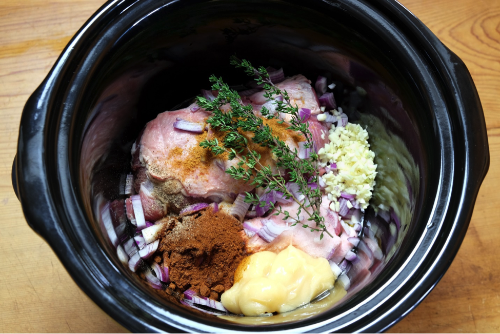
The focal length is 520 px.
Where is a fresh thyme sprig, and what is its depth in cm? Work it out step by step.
Pixel: (265, 139)
Edges: (214, 76), (331, 236)
Size in the image = √((331 − 214)² + (236 − 76)²) = 198 px
Physical size ≈ 11.4 cm
Depth = focal length × physical size ÷ size in the image = 520 × 11.4 ÷ 198 = 29.9 cm
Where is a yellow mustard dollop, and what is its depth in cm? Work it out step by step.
Pixel: (277, 282)
Edges: (220, 297), (330, 268)
Size in the image = √((330 − 220)² + (297 − 268)²) = 114 px
Physical size ≈ 6.4 cm
Depth = focal length × physical size ÷ size in the image = 520 × 6.4 ÷ 114 = 29.2 cm
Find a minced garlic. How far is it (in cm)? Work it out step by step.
Pixel: (348, 164)
Edges: (345, 125), (361, 207)
Size in the image = √((361 − 345)² + (207 − 125)²) = 84 px
Physical size ≈ 5.1 cm
Depth = focal length × physical size ÷ size in the image = 520 × 5.1 ÷ 84 = 31.6 cm
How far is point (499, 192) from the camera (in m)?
0.340
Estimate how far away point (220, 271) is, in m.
0.305
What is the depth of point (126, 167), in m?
0.338
